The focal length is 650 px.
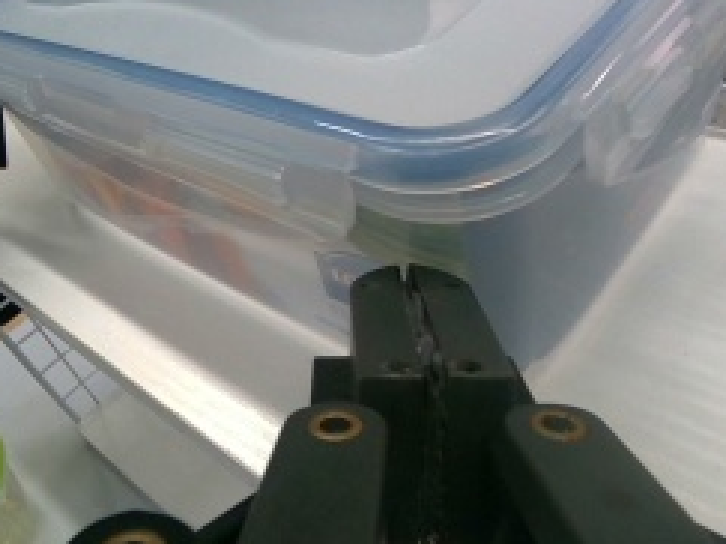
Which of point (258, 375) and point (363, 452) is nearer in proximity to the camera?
point (363, 452)

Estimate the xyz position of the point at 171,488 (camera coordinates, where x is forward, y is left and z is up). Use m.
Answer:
(0.353, 0.106, -0.120)

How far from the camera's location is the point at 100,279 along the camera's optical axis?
0.636 feet

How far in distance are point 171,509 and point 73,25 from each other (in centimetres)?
26.6

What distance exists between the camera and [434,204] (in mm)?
97

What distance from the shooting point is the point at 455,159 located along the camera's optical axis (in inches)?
3.21

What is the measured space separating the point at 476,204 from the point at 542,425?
3.7cm

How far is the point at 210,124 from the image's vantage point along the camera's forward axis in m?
0.116

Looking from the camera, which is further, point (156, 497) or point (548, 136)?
point (156, 497)

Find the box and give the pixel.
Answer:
(360,73)

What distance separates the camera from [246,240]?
0.153 m

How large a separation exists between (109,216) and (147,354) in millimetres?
66

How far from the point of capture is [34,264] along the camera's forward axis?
0.205m

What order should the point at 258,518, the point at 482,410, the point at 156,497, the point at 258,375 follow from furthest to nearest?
the point at 156,497
the point at 258,375
the point at 482,410
the point at 258,518

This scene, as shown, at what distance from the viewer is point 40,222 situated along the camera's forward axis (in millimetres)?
224

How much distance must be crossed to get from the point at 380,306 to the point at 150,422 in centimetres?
33.5

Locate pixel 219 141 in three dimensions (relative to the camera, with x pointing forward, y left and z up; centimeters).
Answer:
(11.5, 2.5, 2.3)

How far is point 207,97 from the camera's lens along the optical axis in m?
0.119
